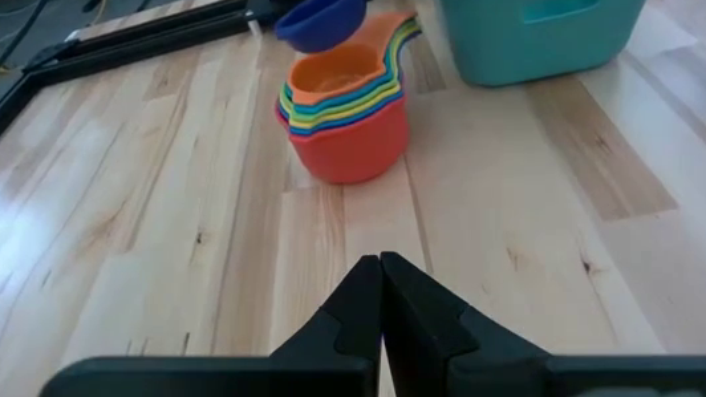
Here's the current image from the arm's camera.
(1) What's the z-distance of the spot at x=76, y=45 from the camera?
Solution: Approx. 576 mm.
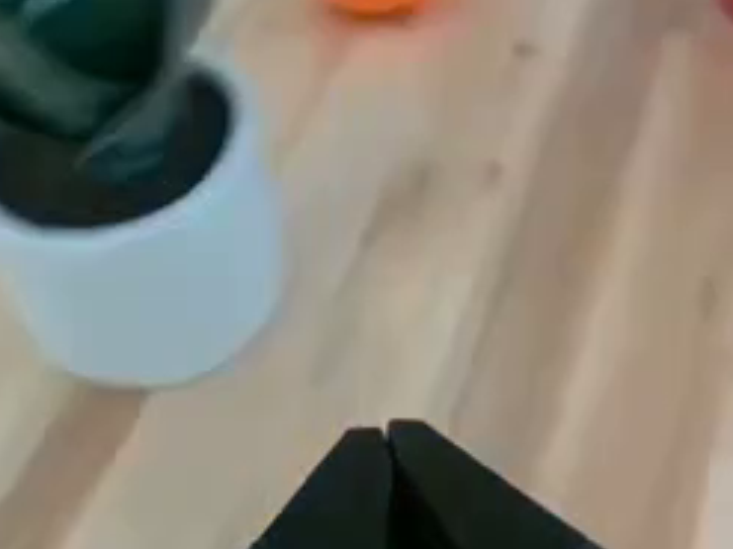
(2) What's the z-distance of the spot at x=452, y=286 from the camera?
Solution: Approx. 341 mm.
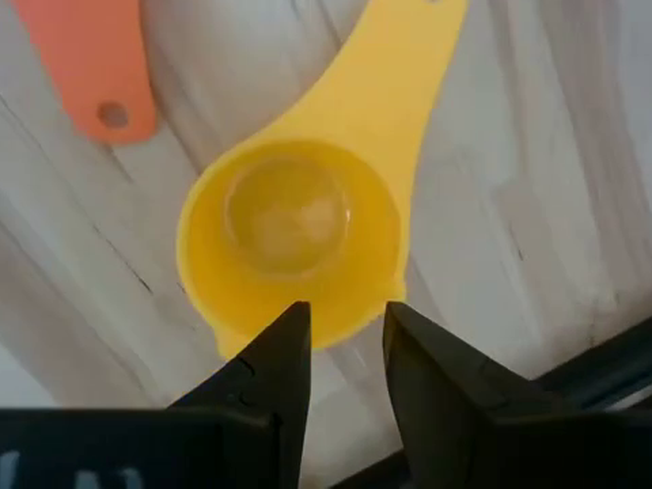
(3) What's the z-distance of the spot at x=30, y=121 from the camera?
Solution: Approx. 155 mm.
